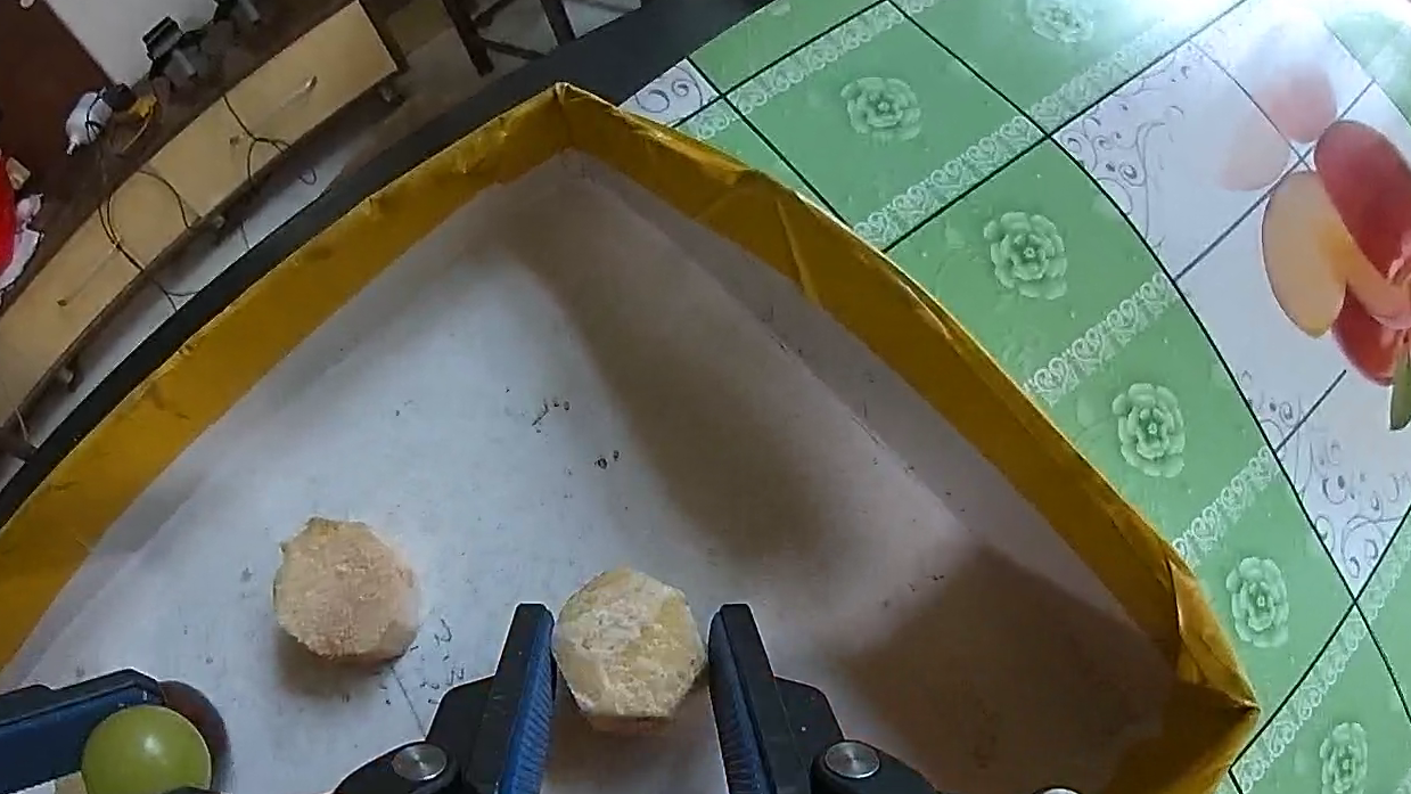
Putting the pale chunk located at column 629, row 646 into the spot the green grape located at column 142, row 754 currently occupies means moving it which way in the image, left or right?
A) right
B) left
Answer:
B
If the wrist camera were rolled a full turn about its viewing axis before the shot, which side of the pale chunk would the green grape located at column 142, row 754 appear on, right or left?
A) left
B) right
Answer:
A
